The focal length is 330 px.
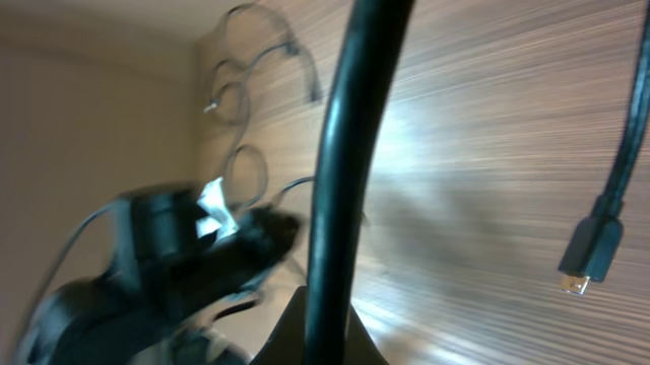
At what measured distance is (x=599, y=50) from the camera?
32.7 cm

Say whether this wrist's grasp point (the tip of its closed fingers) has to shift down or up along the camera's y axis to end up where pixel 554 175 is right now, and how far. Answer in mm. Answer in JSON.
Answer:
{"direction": "up", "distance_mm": 41}

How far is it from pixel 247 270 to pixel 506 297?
30.3 centimetres

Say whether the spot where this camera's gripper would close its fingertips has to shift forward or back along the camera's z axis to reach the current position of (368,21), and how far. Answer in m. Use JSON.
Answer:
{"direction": "back", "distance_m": 0.049}

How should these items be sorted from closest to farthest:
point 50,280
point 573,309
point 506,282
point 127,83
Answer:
1. point 573,309
2. point 506,282
3. point 50,280
4. point 127,83

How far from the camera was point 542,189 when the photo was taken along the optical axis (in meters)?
0.361

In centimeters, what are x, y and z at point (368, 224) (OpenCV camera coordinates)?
(7.4, 6.8, 52.2)

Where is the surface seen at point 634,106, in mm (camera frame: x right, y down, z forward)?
(298, -72, 311)

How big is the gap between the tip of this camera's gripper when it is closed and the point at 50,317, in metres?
0.251

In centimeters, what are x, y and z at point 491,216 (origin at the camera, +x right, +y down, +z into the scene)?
(20.6, 4.2, 39.8)

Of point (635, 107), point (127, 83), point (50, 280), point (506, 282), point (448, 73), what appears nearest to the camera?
point (635, 107)

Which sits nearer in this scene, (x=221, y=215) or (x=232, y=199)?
(x=221, y=215)

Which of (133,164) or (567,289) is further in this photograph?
(133,164)

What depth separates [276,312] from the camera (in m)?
0.683

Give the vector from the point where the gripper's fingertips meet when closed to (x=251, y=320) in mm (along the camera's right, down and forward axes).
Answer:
(-159, 281, 649)

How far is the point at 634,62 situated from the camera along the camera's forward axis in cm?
31.0

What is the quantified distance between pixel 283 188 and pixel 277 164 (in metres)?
0.051

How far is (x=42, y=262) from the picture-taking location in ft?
2.254

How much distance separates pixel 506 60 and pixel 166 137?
2.571 ft

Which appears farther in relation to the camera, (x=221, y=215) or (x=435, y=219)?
(x=435, y=219)

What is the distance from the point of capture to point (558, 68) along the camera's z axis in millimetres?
350

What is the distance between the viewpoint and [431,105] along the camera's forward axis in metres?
0.448

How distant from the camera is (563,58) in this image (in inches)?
13.65

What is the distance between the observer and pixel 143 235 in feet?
0.876

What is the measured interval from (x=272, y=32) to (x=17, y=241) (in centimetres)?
67.1

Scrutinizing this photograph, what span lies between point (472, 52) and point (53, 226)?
85.6 centimetres

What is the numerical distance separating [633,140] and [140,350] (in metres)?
0.472
